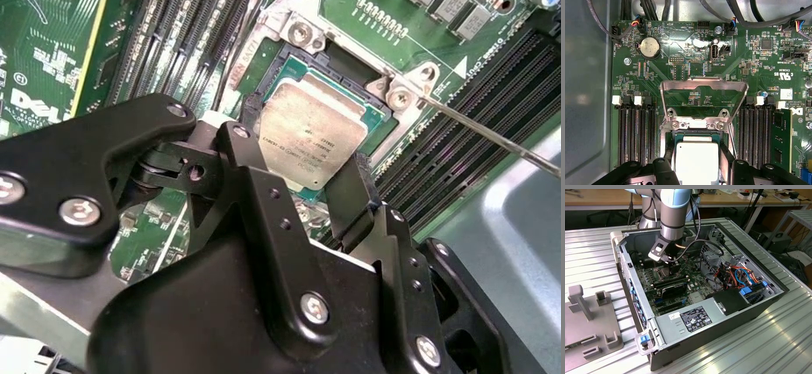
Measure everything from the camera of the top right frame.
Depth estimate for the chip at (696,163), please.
around 146 millimetres

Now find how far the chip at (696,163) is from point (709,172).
around 16 millimetres

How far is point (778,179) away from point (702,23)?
around 147 millimetres

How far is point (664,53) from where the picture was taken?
around 160 millimetres

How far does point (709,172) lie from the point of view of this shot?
around 147 millimetres

